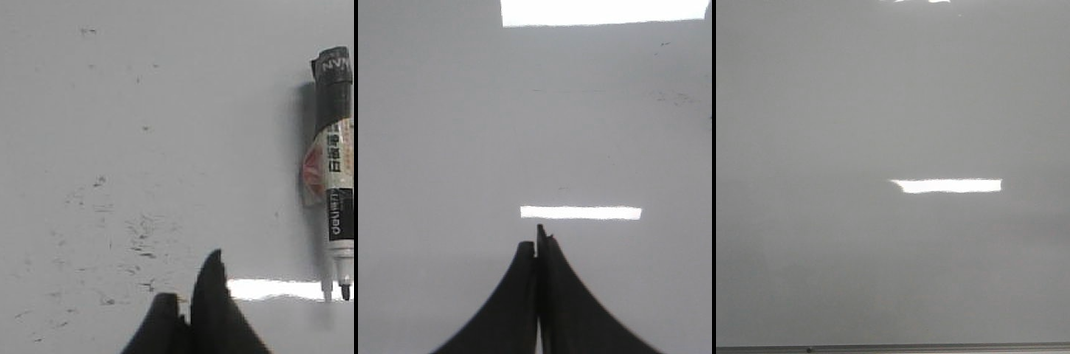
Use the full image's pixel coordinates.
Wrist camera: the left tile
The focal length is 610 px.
Straight-line distance, the point at <206, 222> to the marker at pixel <334, 169>? -> Roughly 76 millimeters in a straight line.
Let me know the depth of the marker at pixel <334, 169>. -> I'd say 325 millimeters.
What's the depth to the point at <36, 299>? -> It's 332 millimeters away.
Depth estimate for the point at <172, 69>, please. -> It's roughly 364 millimeters from the lens.
Estimate the real-world distance between the point at <172, 69> and the point at <36, 299>. -> Approximately 153 millimeters.
